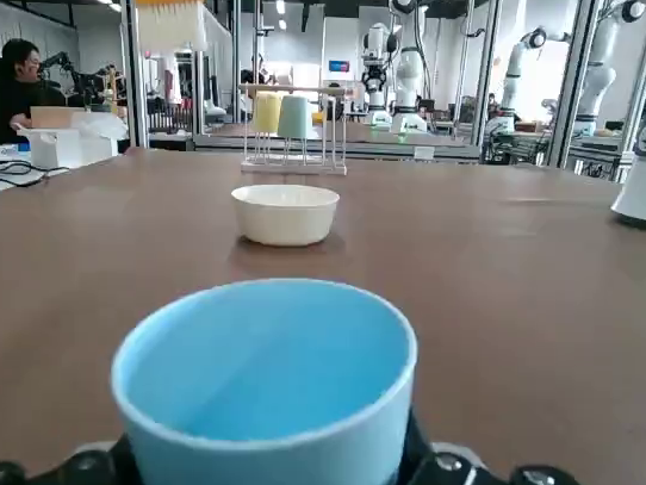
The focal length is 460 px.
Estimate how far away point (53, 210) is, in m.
0.594
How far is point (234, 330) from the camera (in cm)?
14.3
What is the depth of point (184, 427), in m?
0.135
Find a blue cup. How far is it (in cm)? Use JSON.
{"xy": [261, 391], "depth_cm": 15.1}
